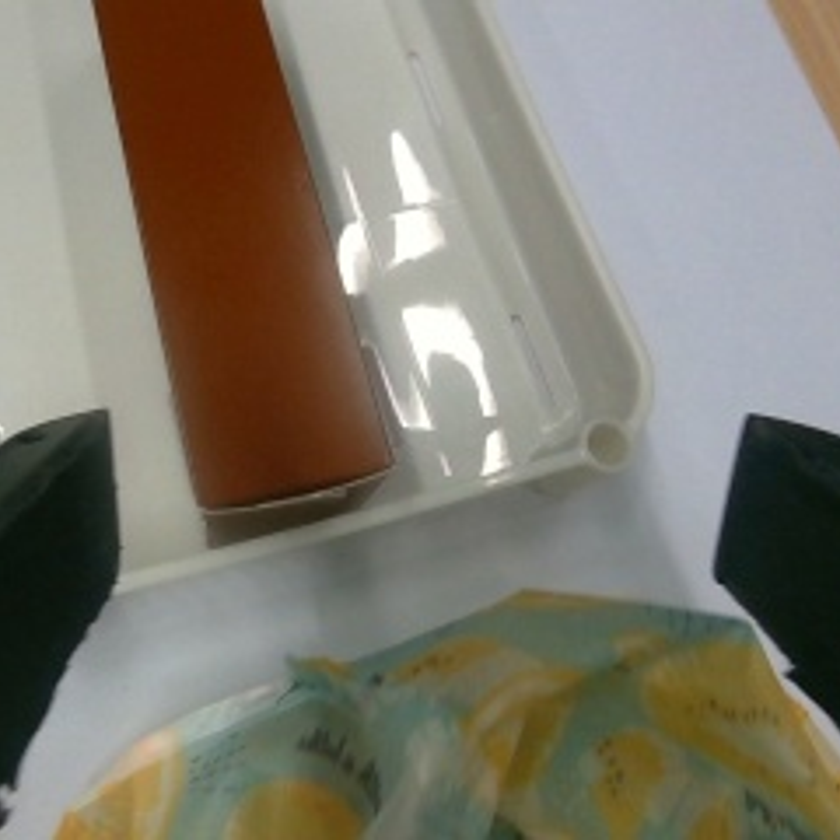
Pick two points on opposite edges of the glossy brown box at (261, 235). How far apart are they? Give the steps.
Physical size ≈ 4.7 cm
Edge pixels: (147, 261), (325, 221)
Size in pixels = √((325 - 147)² + (261 - 221)²) = 182 px
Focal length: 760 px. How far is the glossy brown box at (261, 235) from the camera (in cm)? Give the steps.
Distance from the camera = focal length × physical size / size in pixels = 760 × 4.7 / 182 = 19.6 cm
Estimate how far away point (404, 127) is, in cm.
28.0
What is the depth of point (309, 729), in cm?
17.2
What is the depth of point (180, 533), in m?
0.223
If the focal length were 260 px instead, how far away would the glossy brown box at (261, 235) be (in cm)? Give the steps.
Distance from the camera = focal length × physical size / size in pixels = 260 × 4.7 / 182 = 6.7 cm
